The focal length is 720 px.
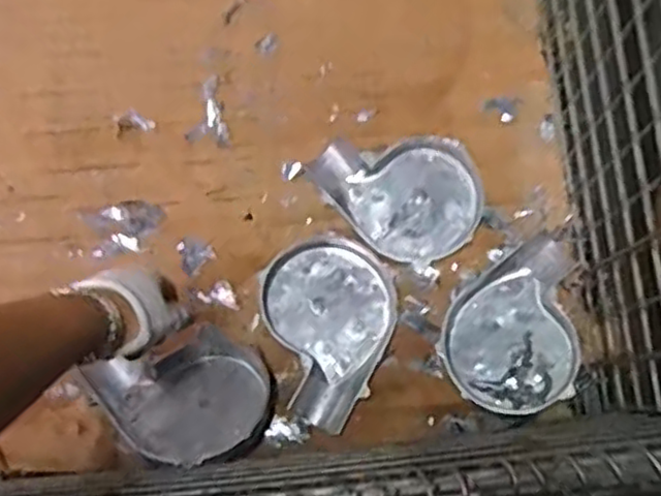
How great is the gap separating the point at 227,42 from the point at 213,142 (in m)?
0.135

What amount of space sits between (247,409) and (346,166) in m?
0.308

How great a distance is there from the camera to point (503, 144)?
2.890 ft

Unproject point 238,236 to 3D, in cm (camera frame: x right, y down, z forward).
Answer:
(-10.9, -1.4, 85.8)

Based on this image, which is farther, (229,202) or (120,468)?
(229,202)

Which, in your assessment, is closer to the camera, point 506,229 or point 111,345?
point 111,345

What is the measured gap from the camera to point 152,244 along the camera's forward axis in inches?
33.50

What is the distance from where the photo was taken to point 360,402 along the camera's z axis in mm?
791

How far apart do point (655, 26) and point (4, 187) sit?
73.4 cm

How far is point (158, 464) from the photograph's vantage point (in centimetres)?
70.6

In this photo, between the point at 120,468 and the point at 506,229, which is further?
the point at 506,229

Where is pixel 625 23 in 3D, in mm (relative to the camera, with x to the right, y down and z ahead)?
(280, -213, 662)

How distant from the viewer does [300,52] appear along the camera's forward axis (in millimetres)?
909

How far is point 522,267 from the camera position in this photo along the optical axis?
81.8 centimetres

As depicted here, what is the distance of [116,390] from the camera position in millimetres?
785

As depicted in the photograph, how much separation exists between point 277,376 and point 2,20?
0.567 meters

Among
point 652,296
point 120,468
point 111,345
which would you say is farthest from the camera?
point 120,468

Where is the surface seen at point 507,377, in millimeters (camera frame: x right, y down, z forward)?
(198, 145, 789)

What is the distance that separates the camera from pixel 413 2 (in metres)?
0.915

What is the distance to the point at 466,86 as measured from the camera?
89.3 cm

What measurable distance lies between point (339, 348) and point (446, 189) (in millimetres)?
227

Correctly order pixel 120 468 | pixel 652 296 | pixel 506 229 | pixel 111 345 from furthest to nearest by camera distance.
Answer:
pixel 506 229 → pixel 120 468 → pixel 652 296 → pixel 111 345

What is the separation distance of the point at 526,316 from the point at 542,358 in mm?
51
